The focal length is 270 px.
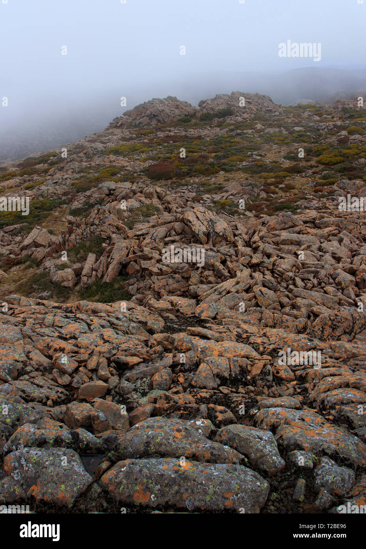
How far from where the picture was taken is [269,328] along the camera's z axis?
1256 cm

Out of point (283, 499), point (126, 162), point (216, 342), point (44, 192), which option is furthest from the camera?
point (126, 162)

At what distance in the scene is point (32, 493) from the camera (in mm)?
5012

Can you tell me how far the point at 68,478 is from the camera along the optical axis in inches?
203

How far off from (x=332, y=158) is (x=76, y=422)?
50377 millimetres

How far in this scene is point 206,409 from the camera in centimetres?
739

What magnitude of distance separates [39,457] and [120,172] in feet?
160

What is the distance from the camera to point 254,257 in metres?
18.5

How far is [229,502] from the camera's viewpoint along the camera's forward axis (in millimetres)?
4820

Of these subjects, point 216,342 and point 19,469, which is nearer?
point 19,469

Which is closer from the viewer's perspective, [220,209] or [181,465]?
[181,465]

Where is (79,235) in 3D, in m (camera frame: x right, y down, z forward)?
(-9.87, -3.76, 26.09)

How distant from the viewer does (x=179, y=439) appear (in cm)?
602

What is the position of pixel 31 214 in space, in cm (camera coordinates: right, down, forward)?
(-2059, -814, 3709)

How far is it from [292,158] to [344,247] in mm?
37114

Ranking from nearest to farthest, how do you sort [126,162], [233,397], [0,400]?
[0,400]
[233,397]
[126,162]

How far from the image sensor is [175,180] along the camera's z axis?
145 ft

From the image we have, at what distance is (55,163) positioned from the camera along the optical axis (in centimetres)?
6738

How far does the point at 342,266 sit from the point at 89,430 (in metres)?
16.3

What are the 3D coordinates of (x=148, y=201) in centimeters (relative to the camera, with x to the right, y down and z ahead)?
(-390, -827, 3094)

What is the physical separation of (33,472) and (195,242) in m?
18.1

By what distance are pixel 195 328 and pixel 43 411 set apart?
6635 mm

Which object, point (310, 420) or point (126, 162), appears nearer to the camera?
point (310, 420)
